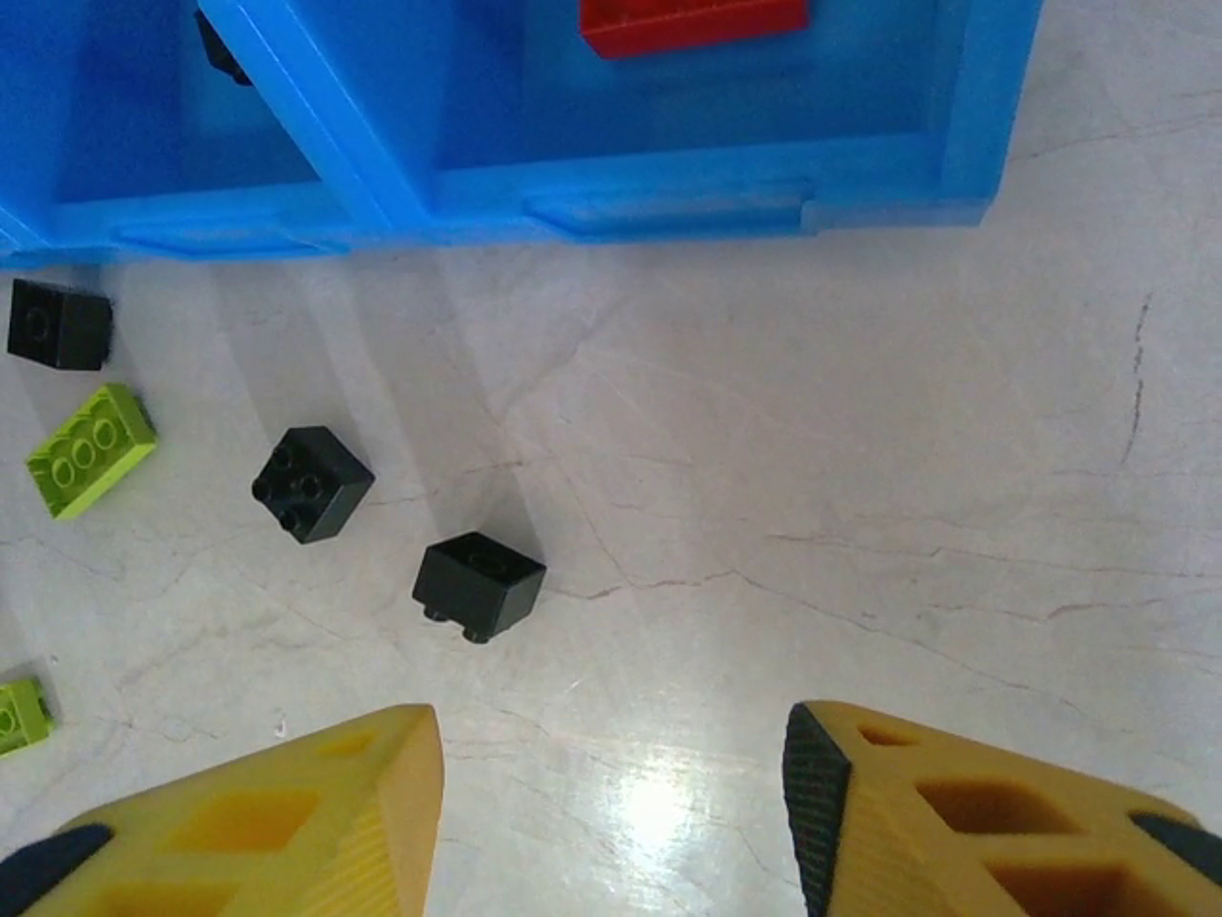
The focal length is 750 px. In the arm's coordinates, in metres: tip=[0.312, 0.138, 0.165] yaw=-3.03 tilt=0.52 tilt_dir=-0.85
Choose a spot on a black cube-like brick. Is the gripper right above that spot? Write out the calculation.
Black cube-like brick: at (312, 482)
Spot straight below the gripper: (764, 554)
Offset right in the picture ≈ -0.159 m
Offset up in the picture ≈ 0.022 m
Picture right, in the arm's axes = (cos(yaw), sin(yaw)) = (cos(-3.03), sin(-3.03)) = (-0.994, -0.111)
Picture up, in the arm's axes = (-sin(yaw), cos(yaw)) = (0.111, -0.994)
Move = offset right × picture right + offset up × picture up = -0.159 × (-0.994, -0.111) + 0.022 × (0.111, -0.994) = (0.160, -0.004) m
Target = tip + move = (0.312, 0.138) + (0.160, -0.004) = (0.472, 0.134) m
Length of the move = √(0.160² + (-0.004)²) = 0.160 m
Lined up (within 0.02 m)? 0.160 ≥ 0.02, so no
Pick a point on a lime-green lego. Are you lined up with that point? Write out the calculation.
Lime-green lego: at (107, 438)
Spot straight below the gripper: (764, 554)
Offset right in the picture ≈ -0.278 m
Offset up in the picture ≈ 0.038 m
Picture right, in the arm's axes = (cos(yaw), sin(yaw)) = (cos(-3.03), sin(-3.03)) = (-0.994, -0.111)
Picture up, in the arm's axes = (-sin(yaw), cos(yaw)) = (0.111, -0.994)
Move = offset right × picture right + offset up × picture up = -0.278 × (-0.994, -0.111) + 0.038 × (0.111, -0.994) = (0.281, -0.007) m
Target = tip + move = (0.312, 0.138) + (0.281, -0.007) = (0.593, 0.131) m
Length of the move = √(0.281² + (-0.007)²) = 0.281 m
Lined up (within 0.02 m)? 0.281 ≥ 0.02, so no
